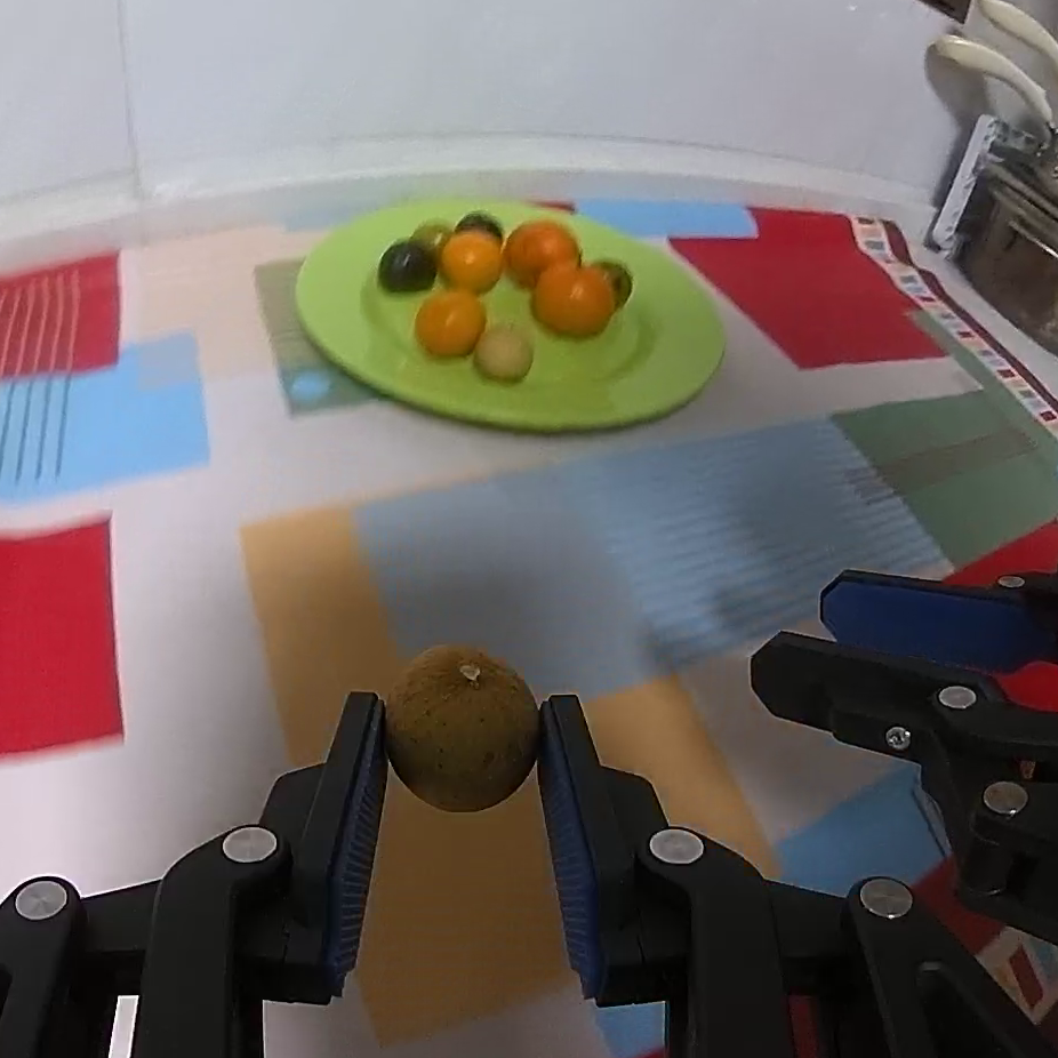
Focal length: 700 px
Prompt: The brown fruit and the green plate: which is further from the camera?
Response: the green plate

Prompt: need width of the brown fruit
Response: ~2.5 centimeters

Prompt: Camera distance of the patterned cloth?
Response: ~20.6 centimeters

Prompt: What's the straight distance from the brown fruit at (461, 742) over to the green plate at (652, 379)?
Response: ~24.7 centimeters

